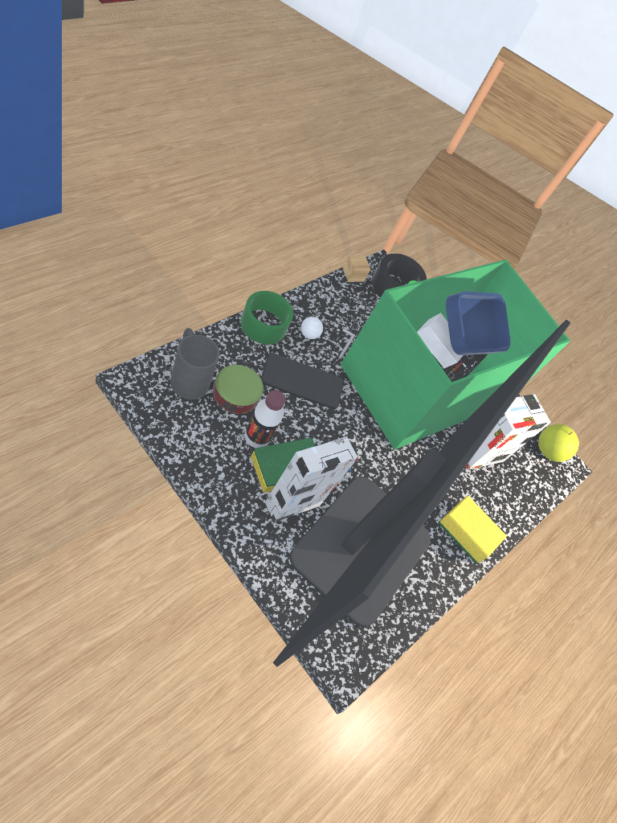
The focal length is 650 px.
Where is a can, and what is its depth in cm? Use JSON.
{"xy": [238, 389], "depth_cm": 112.9}
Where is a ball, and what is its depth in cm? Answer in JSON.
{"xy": [312, 328], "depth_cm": 125.1}
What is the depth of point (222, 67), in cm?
305.5
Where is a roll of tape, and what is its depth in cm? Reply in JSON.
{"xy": [271, 306], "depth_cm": 127.6}
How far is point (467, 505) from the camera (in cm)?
114.4
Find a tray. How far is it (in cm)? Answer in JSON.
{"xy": [477, 323], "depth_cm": 119.8}
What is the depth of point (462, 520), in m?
1.123
